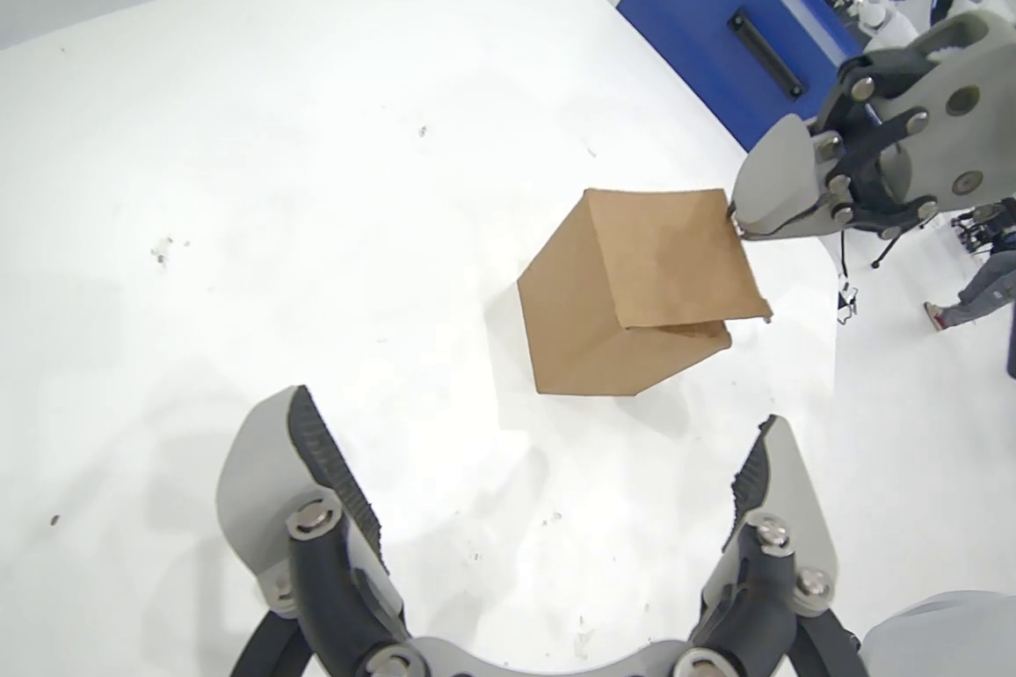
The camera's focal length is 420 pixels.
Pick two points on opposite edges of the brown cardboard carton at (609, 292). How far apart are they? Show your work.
Actual size ≈ 12.6 cm
Endpoints: (526, 326), (740, 241)
Size in the image = √((740 - 526)² + (326 - 241)²) = 230 px
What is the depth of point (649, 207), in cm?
21.4
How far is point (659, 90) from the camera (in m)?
0.494
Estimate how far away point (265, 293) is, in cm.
19.1
